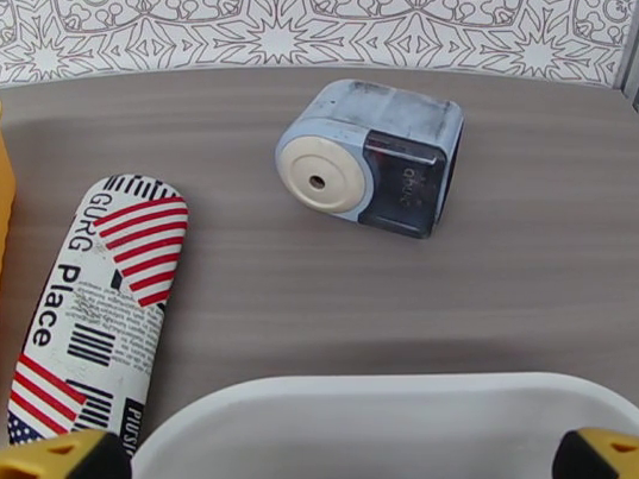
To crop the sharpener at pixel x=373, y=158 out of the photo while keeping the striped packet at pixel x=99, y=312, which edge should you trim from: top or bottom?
Top.
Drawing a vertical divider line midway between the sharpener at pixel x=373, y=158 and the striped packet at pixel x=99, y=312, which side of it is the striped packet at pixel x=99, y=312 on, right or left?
Left.
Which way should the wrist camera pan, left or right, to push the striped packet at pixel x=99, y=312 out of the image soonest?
Right.
